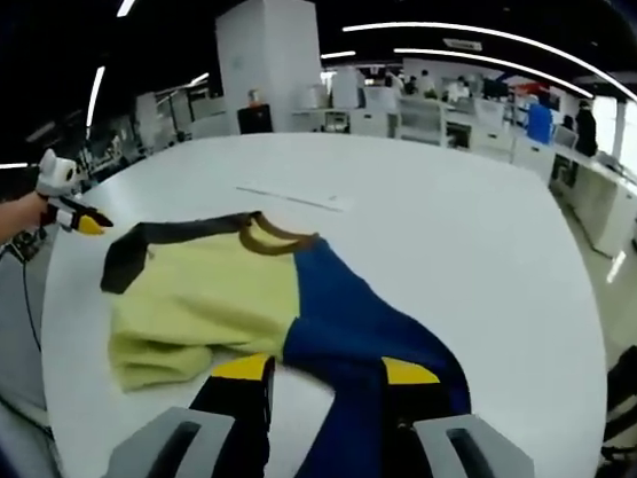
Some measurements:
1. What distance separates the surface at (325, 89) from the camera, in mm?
2460 millimeters
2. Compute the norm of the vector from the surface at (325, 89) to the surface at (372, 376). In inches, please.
116.4 inches
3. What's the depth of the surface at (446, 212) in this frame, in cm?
37.1 centimeters
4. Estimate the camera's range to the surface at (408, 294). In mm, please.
239 millimeters
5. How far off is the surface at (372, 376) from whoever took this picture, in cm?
14.7 centimeters
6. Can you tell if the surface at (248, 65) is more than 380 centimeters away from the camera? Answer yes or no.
No
